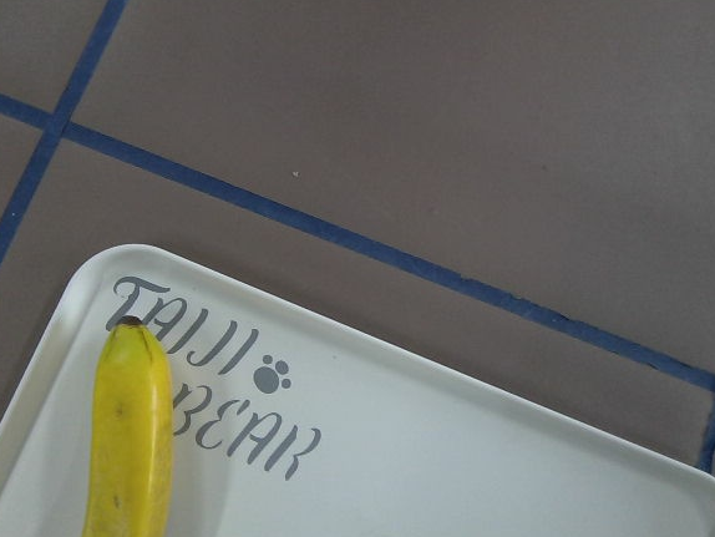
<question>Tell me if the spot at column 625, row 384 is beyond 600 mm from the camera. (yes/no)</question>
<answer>No.</answer>
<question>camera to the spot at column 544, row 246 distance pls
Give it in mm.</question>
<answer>334 mm.</answer>
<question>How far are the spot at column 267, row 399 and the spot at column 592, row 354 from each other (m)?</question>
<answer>0.18 m.</answer>
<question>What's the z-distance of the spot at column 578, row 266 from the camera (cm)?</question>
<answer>33 cm.</answer>
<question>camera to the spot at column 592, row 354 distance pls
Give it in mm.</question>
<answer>329 mm.</answer>
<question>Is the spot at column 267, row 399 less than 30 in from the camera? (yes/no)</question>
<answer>Yes.</answer>
